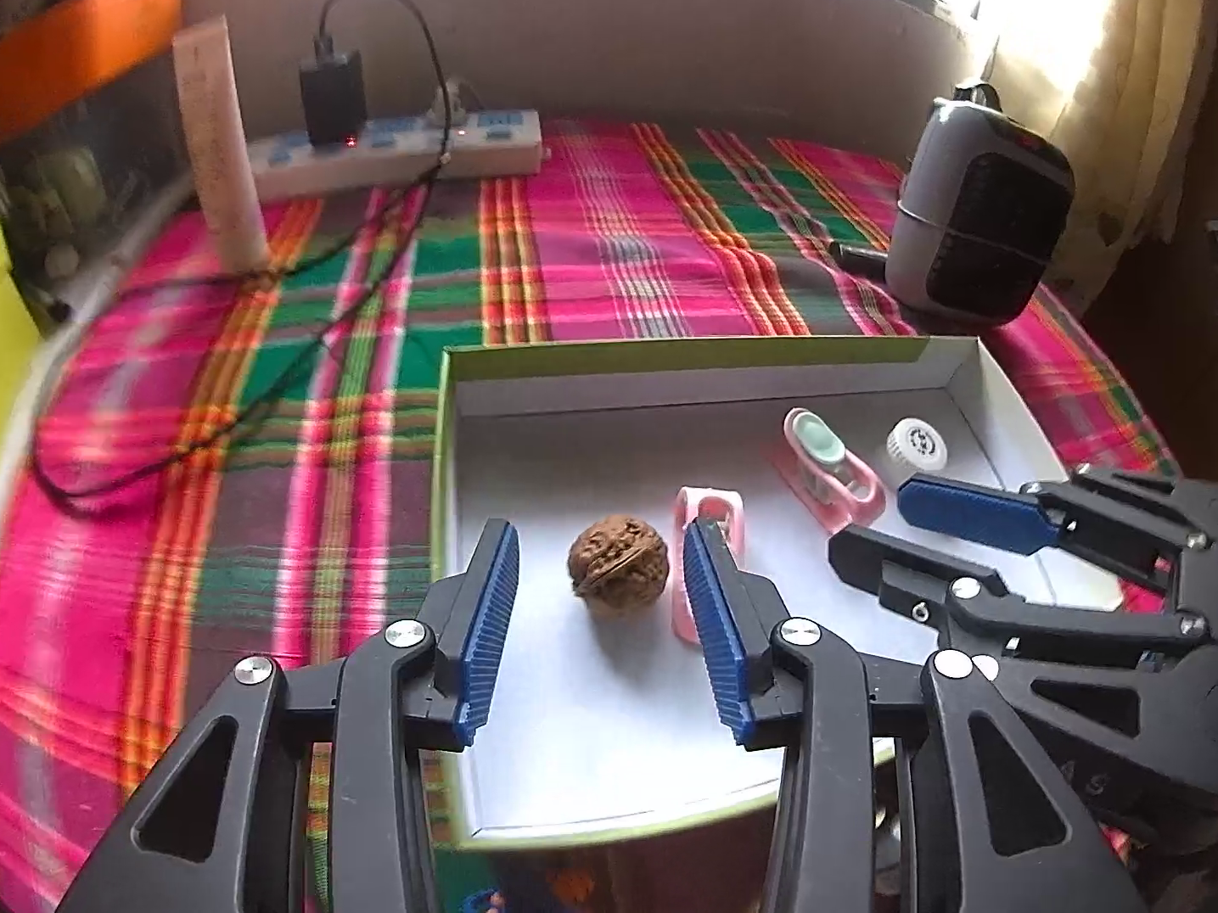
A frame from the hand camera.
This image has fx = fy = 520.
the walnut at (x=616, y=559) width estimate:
2.8cm.
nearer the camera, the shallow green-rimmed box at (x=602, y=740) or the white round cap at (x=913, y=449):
The shallow green-rimmed box.
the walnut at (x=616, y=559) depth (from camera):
13.6cm.
